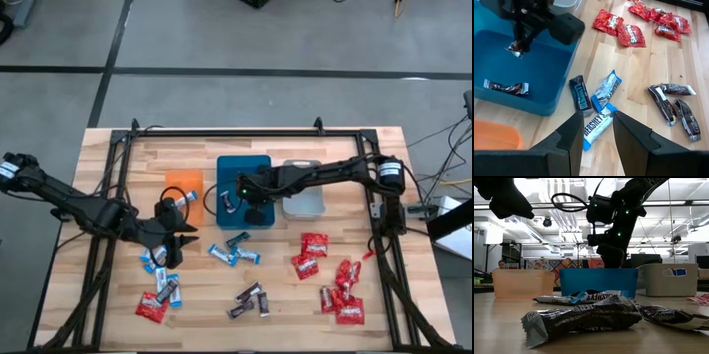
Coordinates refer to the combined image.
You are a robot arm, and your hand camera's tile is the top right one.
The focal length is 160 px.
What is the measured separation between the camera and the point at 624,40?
1.348 ft

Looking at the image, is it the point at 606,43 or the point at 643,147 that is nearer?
the point at 643,147

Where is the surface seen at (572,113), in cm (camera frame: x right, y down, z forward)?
(-3.6, 4.6, 28.9)

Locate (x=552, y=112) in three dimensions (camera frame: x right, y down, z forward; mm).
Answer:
(-68, 43, 272)

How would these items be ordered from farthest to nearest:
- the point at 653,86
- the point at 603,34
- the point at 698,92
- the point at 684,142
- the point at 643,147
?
1. the point at 603,34
2. the point at 698,92
3. the point at 653,86
4. the point at 684,142
5. the point at 643,147

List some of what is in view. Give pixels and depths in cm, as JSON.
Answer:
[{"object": "blue-and-white candy", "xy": [597, 126], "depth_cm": 27.1}]

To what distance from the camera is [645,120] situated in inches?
11.96

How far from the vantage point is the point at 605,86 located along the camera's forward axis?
0.31 meters

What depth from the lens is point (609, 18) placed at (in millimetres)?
445

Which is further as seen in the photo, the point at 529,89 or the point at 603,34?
the point at 603,34

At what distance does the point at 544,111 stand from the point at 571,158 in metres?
0.20

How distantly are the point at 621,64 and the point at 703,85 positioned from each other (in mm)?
195

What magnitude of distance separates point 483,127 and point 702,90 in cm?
43.5

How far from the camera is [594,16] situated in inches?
17.82

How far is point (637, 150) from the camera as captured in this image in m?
0.07

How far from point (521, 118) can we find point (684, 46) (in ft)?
1.47

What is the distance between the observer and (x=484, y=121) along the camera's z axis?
198mm

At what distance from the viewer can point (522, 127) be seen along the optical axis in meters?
0.26
